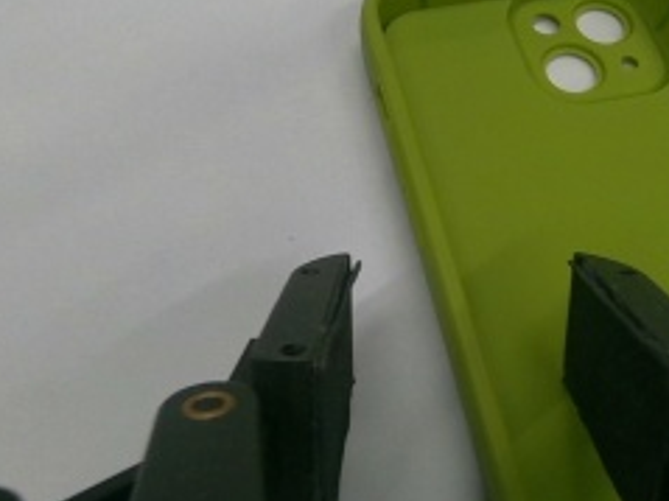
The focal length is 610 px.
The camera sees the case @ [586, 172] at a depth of 0.127 m.
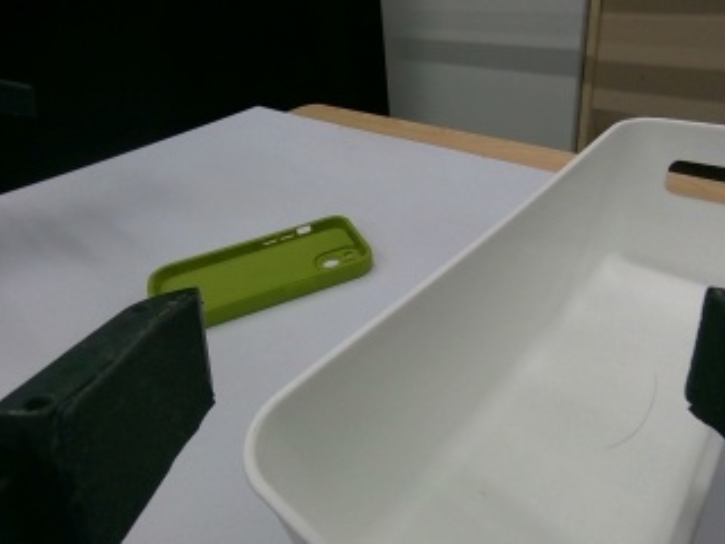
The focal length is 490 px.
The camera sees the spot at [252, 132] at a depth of 0.653 m.
